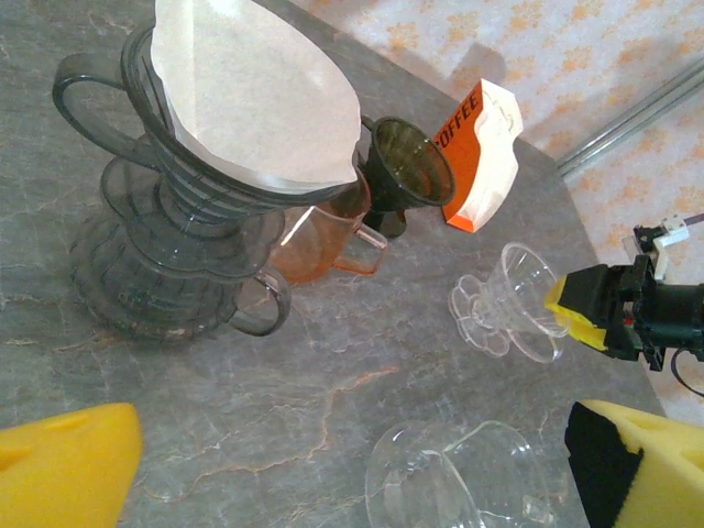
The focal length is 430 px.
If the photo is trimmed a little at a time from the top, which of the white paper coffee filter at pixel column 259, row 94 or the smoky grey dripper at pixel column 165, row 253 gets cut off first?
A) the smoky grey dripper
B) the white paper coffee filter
B
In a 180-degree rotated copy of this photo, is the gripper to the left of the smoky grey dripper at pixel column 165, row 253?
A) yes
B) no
A
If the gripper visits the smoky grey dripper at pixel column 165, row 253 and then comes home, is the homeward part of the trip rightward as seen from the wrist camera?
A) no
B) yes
B
